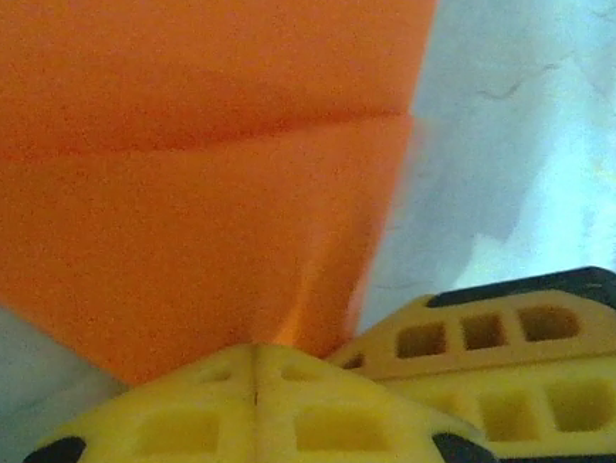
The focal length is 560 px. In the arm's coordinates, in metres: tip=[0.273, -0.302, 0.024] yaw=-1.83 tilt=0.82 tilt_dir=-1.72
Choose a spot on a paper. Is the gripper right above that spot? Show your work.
Paper: pixel (131, 78)
Spot straight below the gripper: (231, 360)
Error right in the picture ≈ -0.016 m
Error up in the picture ≈ 0.052 m
Picture right, in the arm's axes = (cos(yaw), sin(yaw)) = (cos(-1.83), sin(-1.83)) = (-0.256, -0.967)
Picture up, in the arm's axes = (-sin(yaw), cos(yaw)) = (0.967, -0.256)
Move = error right * picture right + error up * picture up = -0.016 * (-0.256, -0.967) + 0.052 * (0.967, -0.256) = (0.054, 0.002) m
Target = tip + move = (0.273, -0.302) + (0.054, 0.002) = (0.327, -0.300) m
Distance to move = sqrt(0.054^2 + 0.002^2) = 0.054 m
Lined up (within 0.02 m)? 0.054 >= 0.02, so no
